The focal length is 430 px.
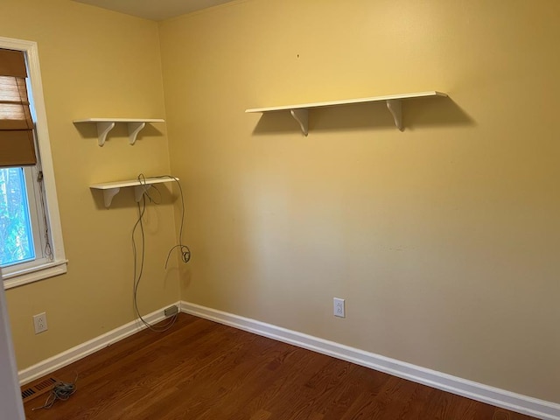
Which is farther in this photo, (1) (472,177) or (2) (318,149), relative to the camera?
(2) (318,149)

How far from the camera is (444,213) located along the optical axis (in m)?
2.23

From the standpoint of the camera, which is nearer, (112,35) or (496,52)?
(496,52)

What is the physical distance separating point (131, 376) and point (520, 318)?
2.21 metres

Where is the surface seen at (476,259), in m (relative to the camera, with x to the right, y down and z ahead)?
(1.00, 0.25, 2.18)

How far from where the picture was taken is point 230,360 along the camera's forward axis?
2.75 metres

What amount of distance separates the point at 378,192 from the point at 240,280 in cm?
129

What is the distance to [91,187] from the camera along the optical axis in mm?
2824

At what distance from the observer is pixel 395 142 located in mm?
2318

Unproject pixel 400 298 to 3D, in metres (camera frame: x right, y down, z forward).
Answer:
(0.69, 0.51, 2.45)

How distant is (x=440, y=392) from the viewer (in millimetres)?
2336

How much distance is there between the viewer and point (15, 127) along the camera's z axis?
237 cm

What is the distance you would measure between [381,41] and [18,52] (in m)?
2.02

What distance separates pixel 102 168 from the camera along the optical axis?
290 centimetres

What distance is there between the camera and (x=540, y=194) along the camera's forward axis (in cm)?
198

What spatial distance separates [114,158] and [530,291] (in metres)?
2.64

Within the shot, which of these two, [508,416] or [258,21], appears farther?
[258,21]

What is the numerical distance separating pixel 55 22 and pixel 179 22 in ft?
2.74

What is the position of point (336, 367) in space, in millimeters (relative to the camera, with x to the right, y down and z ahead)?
(347, 970, 2623)

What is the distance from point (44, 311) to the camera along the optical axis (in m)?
2.63

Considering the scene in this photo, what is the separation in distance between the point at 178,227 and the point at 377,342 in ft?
5.82
